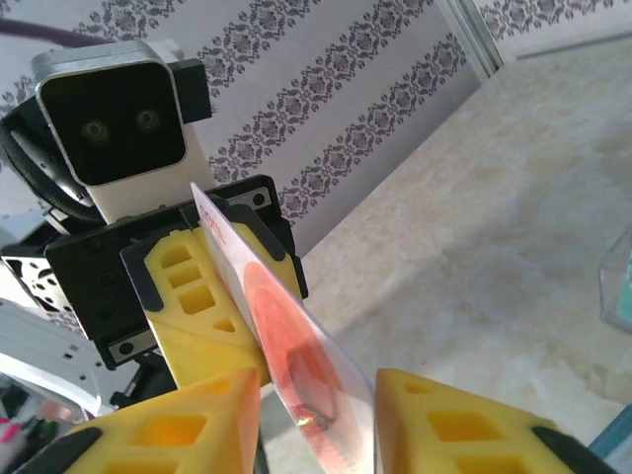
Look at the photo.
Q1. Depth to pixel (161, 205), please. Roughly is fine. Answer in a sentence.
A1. Looking through the camera, pixel (161, 205) is about 0.17 metres away.

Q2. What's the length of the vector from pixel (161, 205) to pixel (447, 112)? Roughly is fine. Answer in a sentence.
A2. The distance from pixel (161, 205) to pixel (447, 112) is 0.76 metres.

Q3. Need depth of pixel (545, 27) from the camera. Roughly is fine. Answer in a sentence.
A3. Measured from the camera, pixel (545, 27) is 0.64 metres away.

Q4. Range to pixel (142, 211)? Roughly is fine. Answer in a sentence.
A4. The estimated depth of pixel (142, 211) from the camera is 0.17 metres.

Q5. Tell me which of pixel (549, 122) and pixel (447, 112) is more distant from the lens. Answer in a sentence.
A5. For pixel (549, 122) versus pixel (447, 112), the deeper object is pixel (447, 112).

